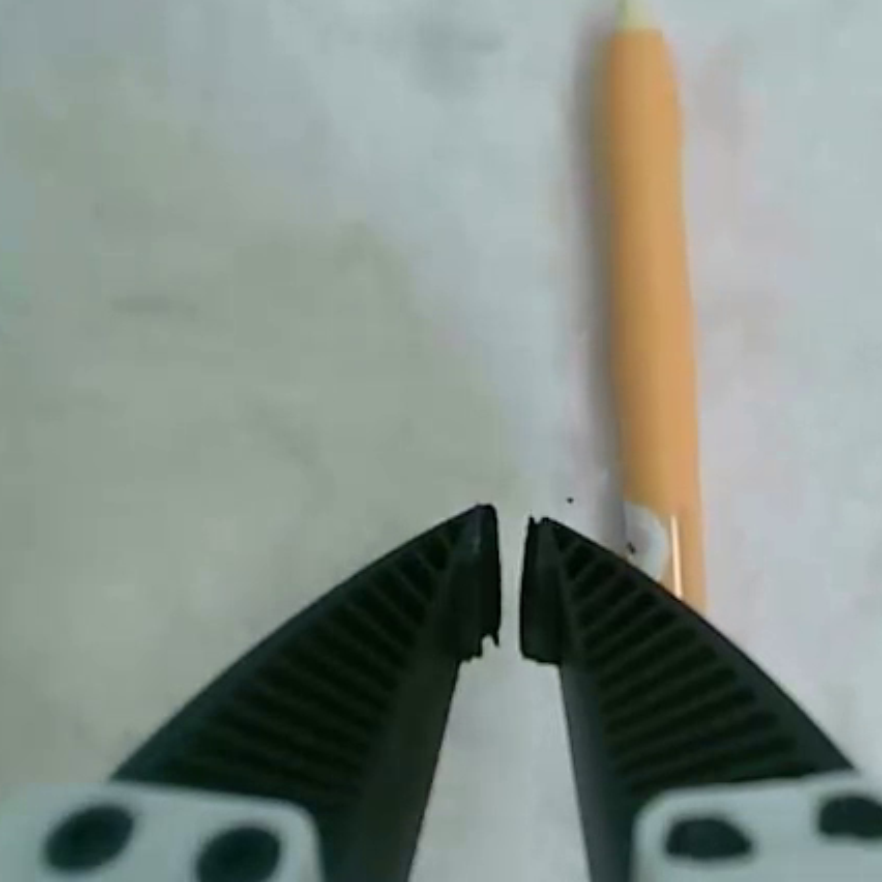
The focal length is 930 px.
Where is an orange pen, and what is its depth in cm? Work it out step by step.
Pixel: (647, 282)
Endpoints: (611, 303), (689, 298)
Apparent size = sqrt((689 - 611)**2 + (303 - 298)**2) = 78 px
True size ~ 1.2 cm
Depth = focal length * true size / apparent size = 930 * 1.2 / 78 = 14.3 cm
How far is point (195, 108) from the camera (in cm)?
14.0
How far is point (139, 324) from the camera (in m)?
0.145
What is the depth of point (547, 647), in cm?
11.7
